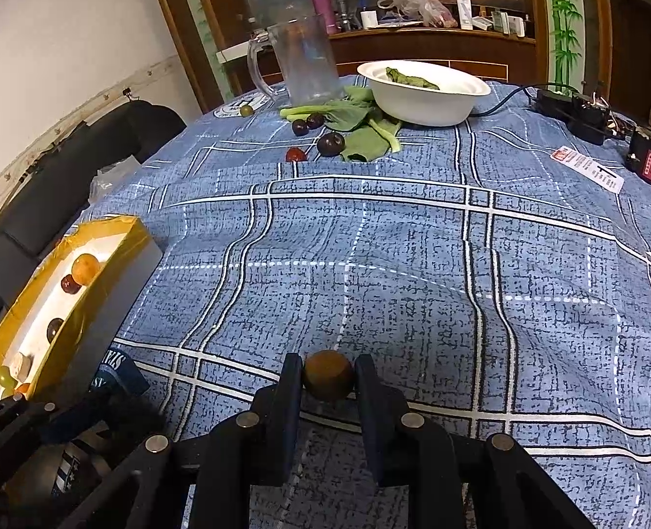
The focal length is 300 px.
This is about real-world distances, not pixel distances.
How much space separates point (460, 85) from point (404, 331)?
316 millimetres

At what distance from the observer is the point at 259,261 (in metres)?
0.19

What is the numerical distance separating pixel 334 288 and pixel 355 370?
0.06m

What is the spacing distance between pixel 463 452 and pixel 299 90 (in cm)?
43.5

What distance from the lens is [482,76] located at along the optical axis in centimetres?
73.8

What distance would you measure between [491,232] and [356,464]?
15.0cm

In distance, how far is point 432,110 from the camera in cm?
26.0

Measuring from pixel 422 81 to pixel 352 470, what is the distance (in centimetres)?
36.2

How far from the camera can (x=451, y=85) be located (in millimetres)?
294

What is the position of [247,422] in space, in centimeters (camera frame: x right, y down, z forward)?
(-2.2, 4.3, 7.2)

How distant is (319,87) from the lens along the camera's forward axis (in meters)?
0.36

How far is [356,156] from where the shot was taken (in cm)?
24.9

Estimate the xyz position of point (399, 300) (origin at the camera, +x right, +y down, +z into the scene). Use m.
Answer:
(0.038, 0.018, 0.149)

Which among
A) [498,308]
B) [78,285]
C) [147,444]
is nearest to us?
[147,444]

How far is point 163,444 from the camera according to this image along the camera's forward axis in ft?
0.19

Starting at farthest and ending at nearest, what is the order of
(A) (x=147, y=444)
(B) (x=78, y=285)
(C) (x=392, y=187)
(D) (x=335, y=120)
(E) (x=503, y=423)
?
(D) (x=335, y=120)
(B) (x=78, y=285)
(C) (x=392, y=187)
(E) (x=503, y=423)
(A) (x=147, y=444)

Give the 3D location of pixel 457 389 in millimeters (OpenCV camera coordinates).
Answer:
(58, 54, 113)

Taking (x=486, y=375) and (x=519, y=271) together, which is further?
(x=519, y=271)

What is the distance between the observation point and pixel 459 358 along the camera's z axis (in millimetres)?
121

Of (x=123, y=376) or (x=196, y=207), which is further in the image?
(x=196, y=207)

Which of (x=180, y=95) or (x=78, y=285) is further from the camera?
(x=180, y=95)

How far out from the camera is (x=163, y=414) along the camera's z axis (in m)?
0.13

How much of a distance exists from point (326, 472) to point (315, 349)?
6.0 cm
